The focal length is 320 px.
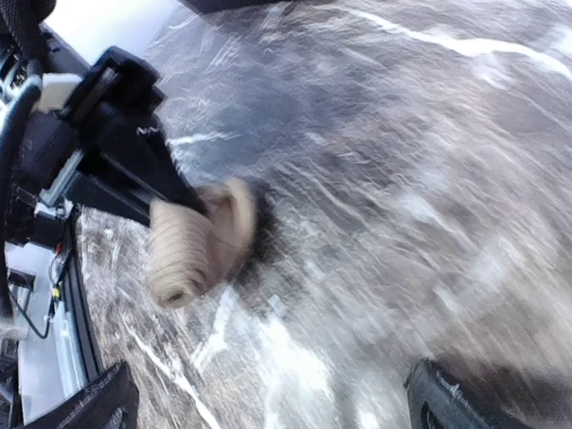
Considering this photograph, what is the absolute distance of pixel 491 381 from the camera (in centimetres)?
8.1

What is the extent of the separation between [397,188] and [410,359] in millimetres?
68

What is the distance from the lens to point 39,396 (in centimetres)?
38.2

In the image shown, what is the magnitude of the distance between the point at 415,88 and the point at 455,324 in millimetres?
106

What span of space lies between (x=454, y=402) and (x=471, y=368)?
0.97 inches

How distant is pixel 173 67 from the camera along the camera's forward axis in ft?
1.293

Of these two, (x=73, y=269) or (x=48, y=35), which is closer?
(x=48, y=35)

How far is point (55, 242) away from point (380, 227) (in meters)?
0.559

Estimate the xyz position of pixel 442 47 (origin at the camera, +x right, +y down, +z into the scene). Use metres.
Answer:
(0.079, -0.083, 0.135)

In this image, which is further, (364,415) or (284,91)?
(284,91)

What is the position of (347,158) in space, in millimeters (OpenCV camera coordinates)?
(29, -27, 152)

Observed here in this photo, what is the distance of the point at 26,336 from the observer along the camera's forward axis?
1.849 ft

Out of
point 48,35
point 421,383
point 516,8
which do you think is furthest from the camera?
point 48,35

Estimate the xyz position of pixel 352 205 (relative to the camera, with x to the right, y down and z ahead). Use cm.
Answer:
(2.9, -0.4, 14.1)

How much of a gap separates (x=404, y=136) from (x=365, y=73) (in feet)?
0.169

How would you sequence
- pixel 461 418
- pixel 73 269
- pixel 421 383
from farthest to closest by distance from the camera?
pixel 73 269
pixel 421 383
pixel 461 418

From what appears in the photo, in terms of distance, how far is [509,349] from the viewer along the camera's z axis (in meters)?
0.081

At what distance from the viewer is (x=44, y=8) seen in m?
0.116

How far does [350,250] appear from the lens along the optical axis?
13.4 cm

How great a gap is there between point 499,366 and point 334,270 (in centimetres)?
7.7

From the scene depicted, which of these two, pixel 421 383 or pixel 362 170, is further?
pixel 362 170

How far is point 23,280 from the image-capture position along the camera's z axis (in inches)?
24.17

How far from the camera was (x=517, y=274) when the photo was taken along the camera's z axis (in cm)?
8.8
